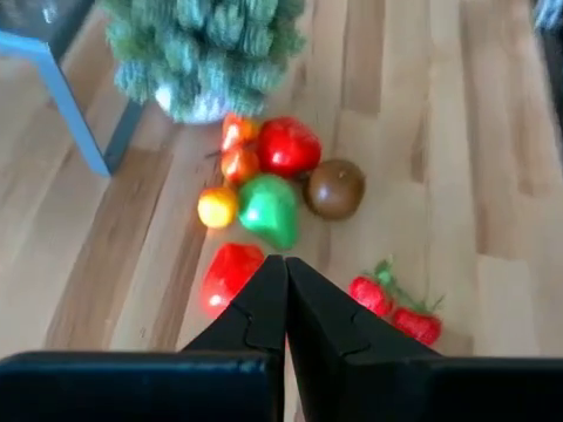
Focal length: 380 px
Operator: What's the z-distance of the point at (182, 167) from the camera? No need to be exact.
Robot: It's about 32cm away.
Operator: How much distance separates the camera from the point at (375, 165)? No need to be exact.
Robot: Approximately 35cm.
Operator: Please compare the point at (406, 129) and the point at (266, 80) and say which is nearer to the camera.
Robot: The point at (266, 80) is in front.
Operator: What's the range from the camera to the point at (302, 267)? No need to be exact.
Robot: Close to 10cm.
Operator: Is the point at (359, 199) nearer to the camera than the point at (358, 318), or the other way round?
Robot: Going with the point at (358, 318).
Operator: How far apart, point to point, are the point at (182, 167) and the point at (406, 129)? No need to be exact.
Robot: They're about 21cm apart.
